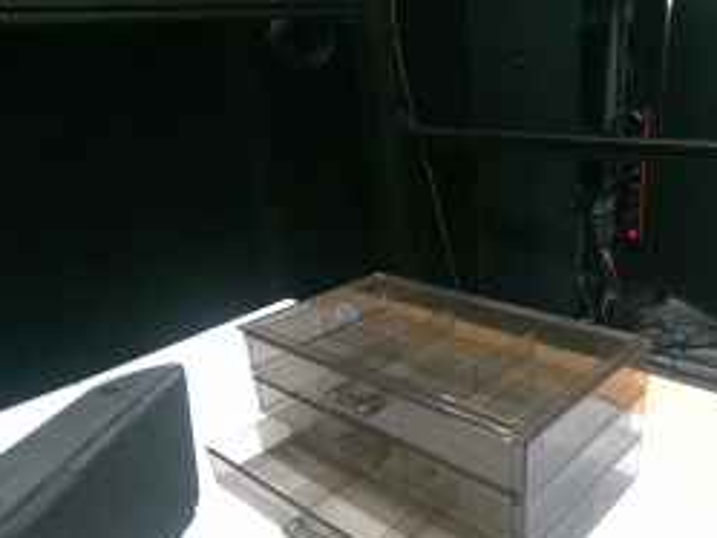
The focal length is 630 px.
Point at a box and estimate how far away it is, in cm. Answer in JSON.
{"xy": [430, 432], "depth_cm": 32.6}
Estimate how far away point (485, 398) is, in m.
0.37
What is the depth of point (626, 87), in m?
2.00
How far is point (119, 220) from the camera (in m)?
1.11
